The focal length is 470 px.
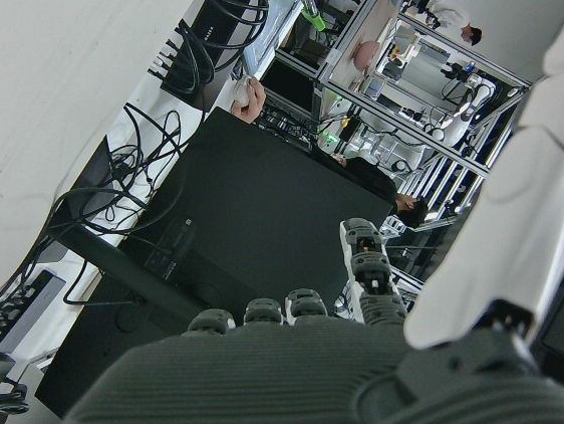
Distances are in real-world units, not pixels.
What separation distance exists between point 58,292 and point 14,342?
9.9cm

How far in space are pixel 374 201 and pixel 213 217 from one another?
9.32 inches

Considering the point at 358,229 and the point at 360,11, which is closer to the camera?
the point at 358,229

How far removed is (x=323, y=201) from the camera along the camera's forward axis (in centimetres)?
67.2

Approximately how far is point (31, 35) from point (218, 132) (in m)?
0.38

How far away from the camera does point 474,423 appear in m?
0.06

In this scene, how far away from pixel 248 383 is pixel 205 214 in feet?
2.06

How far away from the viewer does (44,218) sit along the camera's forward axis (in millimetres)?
509

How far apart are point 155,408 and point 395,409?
0.122 ft

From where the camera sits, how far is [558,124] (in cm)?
7.9

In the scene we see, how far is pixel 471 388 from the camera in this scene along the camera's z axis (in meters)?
0.07

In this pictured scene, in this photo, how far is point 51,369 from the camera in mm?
714

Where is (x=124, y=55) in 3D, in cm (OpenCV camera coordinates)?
(-16.3, -16.2, 47.7)

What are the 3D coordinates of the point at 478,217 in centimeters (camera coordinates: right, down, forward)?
(3.3, 0.1, 7.9)

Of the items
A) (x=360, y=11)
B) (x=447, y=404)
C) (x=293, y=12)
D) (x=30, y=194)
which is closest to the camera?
(x=447, y=404)

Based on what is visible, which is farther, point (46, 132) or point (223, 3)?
point (223, 3)

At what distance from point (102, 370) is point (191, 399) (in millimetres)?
698

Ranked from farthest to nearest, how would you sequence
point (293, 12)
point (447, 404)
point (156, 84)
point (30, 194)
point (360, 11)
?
1. point (360, 11)
2. point (293, 12)
3. point (156, 84)
4. point (30, 194)
5. point (447, 404)

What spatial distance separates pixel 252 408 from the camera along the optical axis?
0.07 metres

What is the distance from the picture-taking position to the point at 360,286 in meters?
0.19

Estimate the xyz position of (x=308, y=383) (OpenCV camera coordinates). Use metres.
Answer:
(0.004, 0.028, 0.077)

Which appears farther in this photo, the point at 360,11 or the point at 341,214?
the point at 360,11

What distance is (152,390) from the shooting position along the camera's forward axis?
0.08 metres
